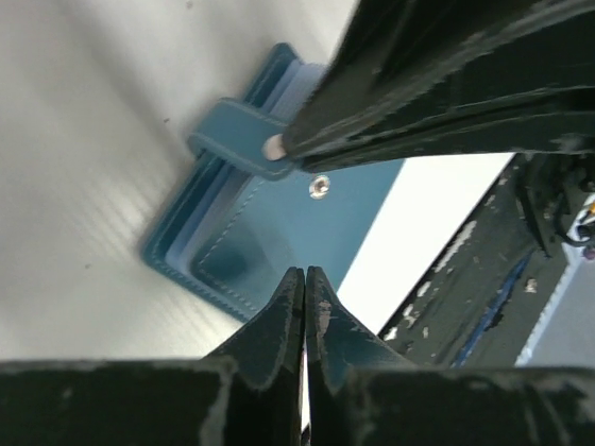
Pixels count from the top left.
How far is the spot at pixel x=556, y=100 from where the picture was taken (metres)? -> 0.083 meters
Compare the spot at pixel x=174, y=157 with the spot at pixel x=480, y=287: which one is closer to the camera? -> the spot at pixel x=174, y=157
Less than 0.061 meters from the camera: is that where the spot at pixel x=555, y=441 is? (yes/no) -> yes
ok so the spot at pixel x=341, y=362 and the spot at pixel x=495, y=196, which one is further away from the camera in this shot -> the spot at pixel x=495, y=196
